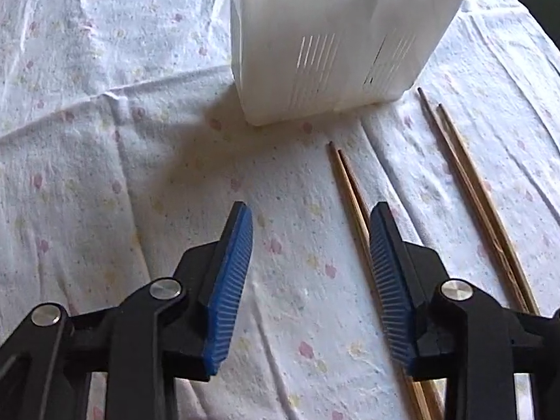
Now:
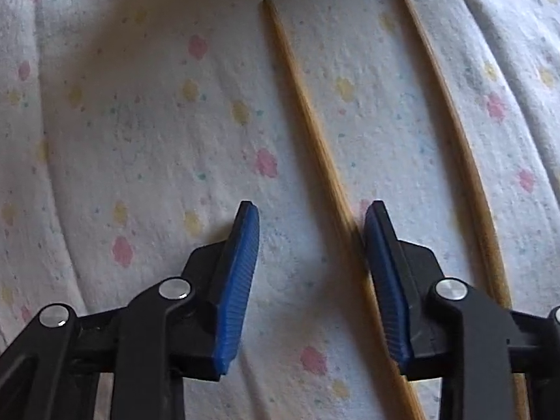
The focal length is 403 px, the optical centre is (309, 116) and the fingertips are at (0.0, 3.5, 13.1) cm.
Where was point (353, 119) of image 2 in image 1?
[319, 224]
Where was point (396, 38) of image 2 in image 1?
[339, 182]
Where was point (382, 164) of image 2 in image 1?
[335, 247]
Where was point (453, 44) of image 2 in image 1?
[371, 184]
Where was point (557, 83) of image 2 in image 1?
[431, 200]
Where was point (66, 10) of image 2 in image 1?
[143, 151]
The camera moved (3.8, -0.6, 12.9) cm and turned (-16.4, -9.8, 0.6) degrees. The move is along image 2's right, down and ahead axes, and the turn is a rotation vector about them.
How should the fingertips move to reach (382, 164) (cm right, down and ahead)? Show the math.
In image 1: (335, 247)
Lens distortion: too large to triangulate
Estimated depth ≈ 13.2 cm
Right of the camera = (x - centre x) × depth / focal length = (382 - 309) × 13.2 / 403 = 2.4 cm
Down from the camera = (y - centre y) × depth / focal length = (164 - 116) × 13.2 / 403 = 1.6 cm
From the fingertips = (right, down, depth) - fingertips = (2.4, 1.6, 13.2) - (0.0, 3.5, 13.1) = (2.4, -1.9, 0.1) cm
If I closed now, would that point be between the fingertips? maybe
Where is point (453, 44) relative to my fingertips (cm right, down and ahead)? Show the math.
In image 1: (371, 184)
Lens distortion: too large to triangulate
Estimated depth ≈ 14.3 cm
Right of the camera ≈ 5.4 cm
Down from the camera ≈ -2.7 cm
From the fingertips = (right, down, depth) - fingertips = (5.4, -2.7, 14.3) - (0.0, 3.5, 13.1) = (5.4, -6.2, 1.2) cm
If I closed now, would that point be between the fingertips? no
